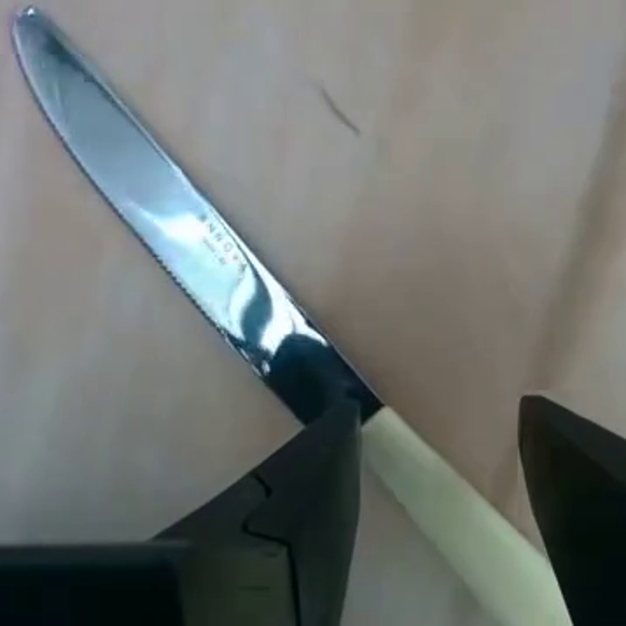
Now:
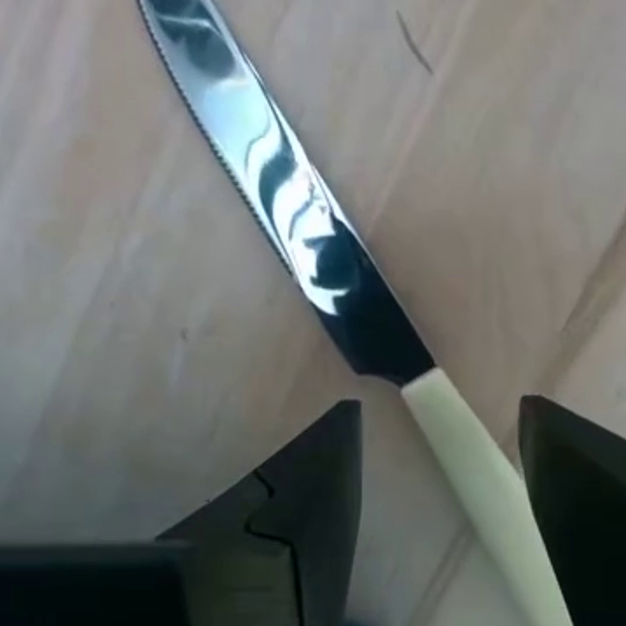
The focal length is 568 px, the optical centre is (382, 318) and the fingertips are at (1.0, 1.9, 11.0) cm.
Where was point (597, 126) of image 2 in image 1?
[531, 154]
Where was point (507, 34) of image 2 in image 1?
[428, 84]
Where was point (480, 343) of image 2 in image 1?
[449, 390]
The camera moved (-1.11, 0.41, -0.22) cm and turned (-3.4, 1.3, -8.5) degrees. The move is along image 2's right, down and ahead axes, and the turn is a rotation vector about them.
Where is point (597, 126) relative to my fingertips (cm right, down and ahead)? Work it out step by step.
Same point in image 1: (531, 154)
Lens distortion: small
Without the rotation = (531, 154) rotated by (3.4, -1.3, 8.5) degrees = (545, 141)
Disparity in x = 545 - 597 = -52 px
Pixels from centre = 545 - 382 = 163 px
Depth = (focal length * move right - pixels from centre * move ahead) / disparity = (568 * (-1.11) - 163 * (-0.22)) / (-52) = (-630.48 - (-35.86)) / (-52) = -594.62 / (-52) = 11.4 cm
Right of the camera = (x - centre x) * depth / focal length = (597 - 382) * 11.4 / 568 = 4.3 cm
Down from the camera = (y - centre y) * depth / focal length = (126 - 318) * 11.4 / 568 = -3.9 cm
Offset = (right, down, depth) - fingertips = (4.3, -3.9, 11.4) - (1.0, 1.9, 11.0) = (3.3, -5.8, 0.4) cm
Would closing now pinch that exact spot? no
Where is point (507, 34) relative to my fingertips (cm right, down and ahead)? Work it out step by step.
Same point in image 1: (428, 84)
Lens distortion: small
Without the rotation = (428, 84) rotated by (3.4, -1.3, 8.5) degrees = (454, 53)
Disparity in x = 454 - 507 = -53 px
Pixels from centre = 454 - 382 = 72 px
Depth = (focal length * move right - pixels from centre * move ahead) / disparity = (568 * (-1.11) - 72 * (-0.22)) / (-53) = (-630.48 - (-15.84)) / (-53) = -614.64 / (-53) = 11.6 cm
Right of the camera = (x - centre x) * depth / focal length = (507 - 382) * 11.6 / 568 = 2.6 cm
Down from the camera = (y - centre y) * depth / focal length = (34 - 318) * 11.6 / 568 = -5.8 cm
Offset = (right, down, depth) - fingertips = (2.6, -5.8, 11.6) - (1.0, 1.9, 11.0) = (1.6, -7.7, 0.6) cm
Would closing now pinch that exact spot? no
